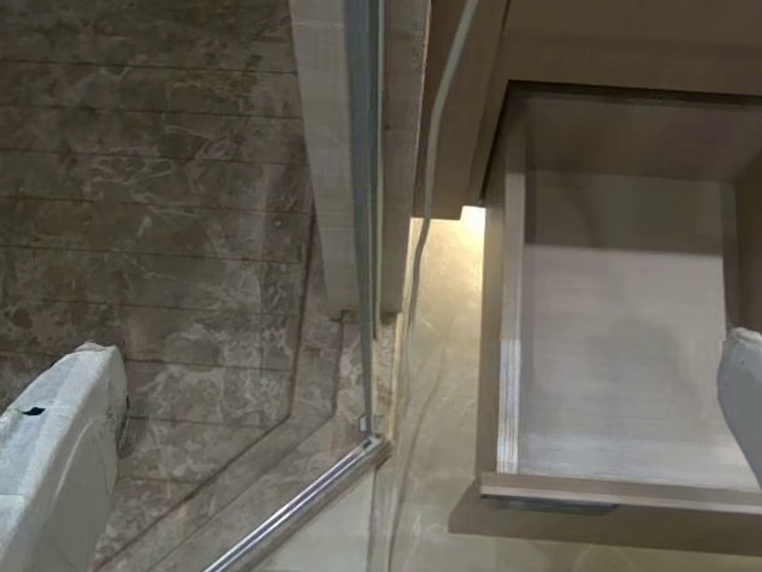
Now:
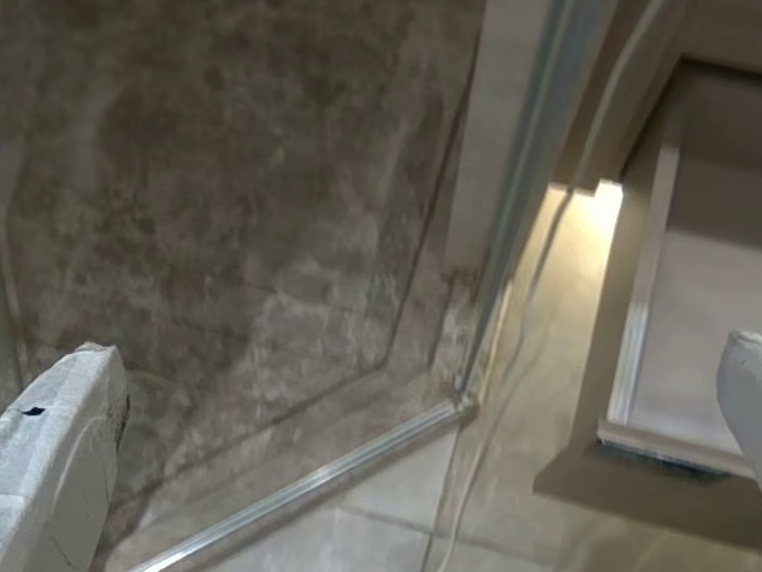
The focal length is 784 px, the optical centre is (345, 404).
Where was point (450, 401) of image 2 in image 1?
[359, 444]
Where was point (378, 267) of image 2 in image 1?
[265, 320]
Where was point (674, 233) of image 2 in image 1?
[535, 246]
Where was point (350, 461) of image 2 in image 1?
[271, 522]
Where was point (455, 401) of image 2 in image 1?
[364, 444]
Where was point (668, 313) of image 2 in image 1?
[548, 330]
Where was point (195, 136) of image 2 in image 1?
[57, 217]
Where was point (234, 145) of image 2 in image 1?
[98, 219]
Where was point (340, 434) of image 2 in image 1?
[255, 498]
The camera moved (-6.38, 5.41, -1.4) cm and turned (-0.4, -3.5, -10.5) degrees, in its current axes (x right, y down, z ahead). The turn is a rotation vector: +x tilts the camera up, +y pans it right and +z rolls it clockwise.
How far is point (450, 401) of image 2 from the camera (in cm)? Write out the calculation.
Match in image 1: (359, 444)
Lens distortion: small
Corrected for the turn = (359, 444) rotated by (0.4, 3.5, 10.5) degrees = (400, 445)
Disparity in x = 400 - 450 = -50 px
Pixels from centre = 400 - 345 = 55 px
Depth = (focal length * move right - pixels from centre * move ahead) / disparity = (784 * (-6.38) - 55 * (-1.4)) / (-50) = (-5001.92 - (-77)) / (-50) = -4924.92 / (-50) = 98.5 cm
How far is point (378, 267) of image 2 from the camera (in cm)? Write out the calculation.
Match in image 1: (265, 320)
Lens distortion: small
Corrected for the turn = (265, 320) rotated by (0.4, 3.5, 10.5) degrees = (330, 306)
Disparity in x = 330 - 378 = -48 px
Pixels from centre = 330 - 345 = -15 px
Depth = (focal length * move right - pixels from centre * move ahead) / disparity = (784 * (-6.38) - (-15) * (-1.4)) / (-48) = (-5001.92 - 21) / (-48) = -5022.92 / (-48) = 104.6 cm
